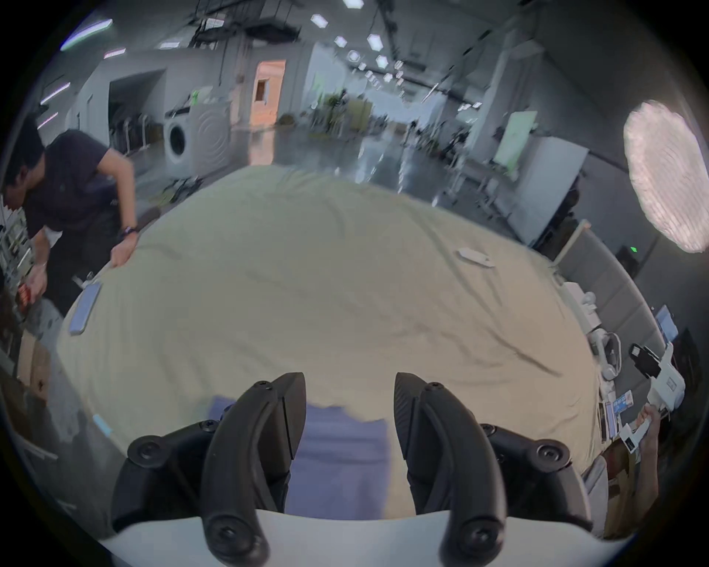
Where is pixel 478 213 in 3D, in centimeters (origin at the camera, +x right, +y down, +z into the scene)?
(210.7, -121.1, 305.7)

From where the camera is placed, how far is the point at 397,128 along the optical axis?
5120mm

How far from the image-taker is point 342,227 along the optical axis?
2.013ft

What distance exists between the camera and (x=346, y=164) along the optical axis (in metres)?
2.972

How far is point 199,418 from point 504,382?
1.939 ft

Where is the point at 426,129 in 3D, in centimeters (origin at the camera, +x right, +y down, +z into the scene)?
(216.9, -468.4, 498.4)

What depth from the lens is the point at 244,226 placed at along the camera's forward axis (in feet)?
1.682

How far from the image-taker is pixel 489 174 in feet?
8.530

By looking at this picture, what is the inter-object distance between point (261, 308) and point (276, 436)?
1.069 ft

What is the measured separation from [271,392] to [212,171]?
269.7cm

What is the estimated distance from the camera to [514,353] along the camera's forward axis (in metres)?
0.437

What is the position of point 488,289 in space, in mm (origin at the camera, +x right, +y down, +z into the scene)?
(443, 16, 605)

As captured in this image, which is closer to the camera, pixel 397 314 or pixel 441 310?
pixel 397 314

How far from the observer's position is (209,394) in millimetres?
230

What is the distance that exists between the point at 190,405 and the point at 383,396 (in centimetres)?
29.9

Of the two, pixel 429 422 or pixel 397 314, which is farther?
pixel 397 314

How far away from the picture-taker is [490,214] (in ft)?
11.007

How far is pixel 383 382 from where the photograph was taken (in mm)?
323

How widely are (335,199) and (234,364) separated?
649mm

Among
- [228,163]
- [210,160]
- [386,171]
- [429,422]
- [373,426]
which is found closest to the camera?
[429,422]

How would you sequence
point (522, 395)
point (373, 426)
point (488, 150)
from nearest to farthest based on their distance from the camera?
1. point (373, 426)
2. point (522, 395)
3. point (488, 150)

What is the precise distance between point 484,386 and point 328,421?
1.074ft
